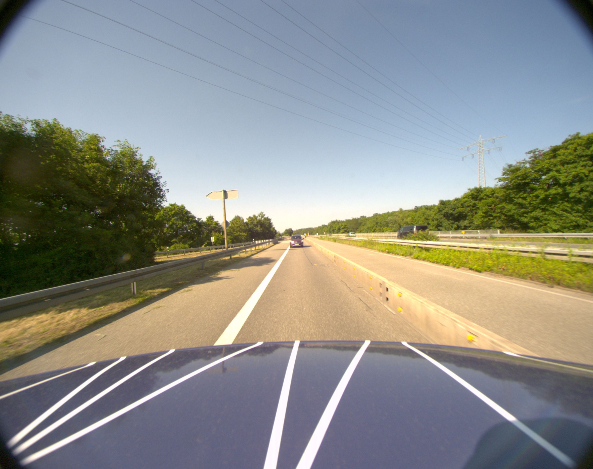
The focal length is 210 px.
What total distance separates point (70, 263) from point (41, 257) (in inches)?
76.5

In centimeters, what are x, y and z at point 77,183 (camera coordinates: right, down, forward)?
(-1036, -252, 979)

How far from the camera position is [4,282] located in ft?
23.4

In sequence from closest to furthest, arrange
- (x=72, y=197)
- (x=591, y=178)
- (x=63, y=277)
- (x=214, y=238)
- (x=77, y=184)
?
(x=63, y=277) < (x=72, y=197) < (x=77, y=184) < (x=591, y=178) < (x=214, y=238)

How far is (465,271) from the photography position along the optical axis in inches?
314

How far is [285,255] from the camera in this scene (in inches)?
647

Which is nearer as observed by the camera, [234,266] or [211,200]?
[234,266]

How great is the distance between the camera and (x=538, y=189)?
21.4m

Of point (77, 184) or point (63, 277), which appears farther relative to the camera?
point (77, 184)

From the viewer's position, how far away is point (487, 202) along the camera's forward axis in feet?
96.2

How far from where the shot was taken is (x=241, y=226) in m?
49.3

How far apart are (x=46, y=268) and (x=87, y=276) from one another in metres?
1.41

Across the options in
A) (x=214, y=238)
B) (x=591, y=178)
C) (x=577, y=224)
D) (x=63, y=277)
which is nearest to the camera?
(x=63, y=277)

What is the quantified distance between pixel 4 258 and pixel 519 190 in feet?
133

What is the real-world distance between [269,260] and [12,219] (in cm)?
1057

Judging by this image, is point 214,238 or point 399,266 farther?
point 214,238

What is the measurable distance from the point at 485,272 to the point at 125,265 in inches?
618

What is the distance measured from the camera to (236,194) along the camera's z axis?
18302 millimetres

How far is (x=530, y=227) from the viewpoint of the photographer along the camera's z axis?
2531 cm

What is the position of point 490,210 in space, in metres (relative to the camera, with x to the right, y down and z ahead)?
(27.26, -3.75, 29.48)

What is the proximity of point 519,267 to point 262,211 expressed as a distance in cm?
5754

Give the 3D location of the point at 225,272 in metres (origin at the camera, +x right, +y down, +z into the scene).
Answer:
(-3.38, 1.68, 9.69)

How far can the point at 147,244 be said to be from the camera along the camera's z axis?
1778 cm
